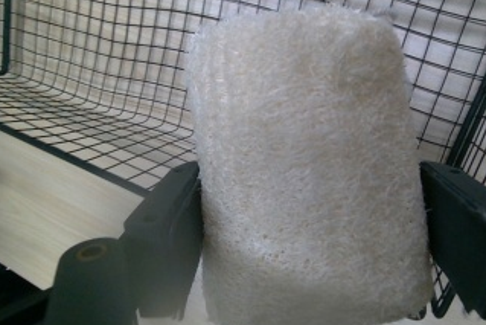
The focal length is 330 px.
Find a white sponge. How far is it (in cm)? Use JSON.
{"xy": [316, 257], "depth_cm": 7.7}
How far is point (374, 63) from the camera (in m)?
0.076
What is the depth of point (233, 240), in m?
0.080
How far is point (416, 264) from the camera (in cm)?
8.2
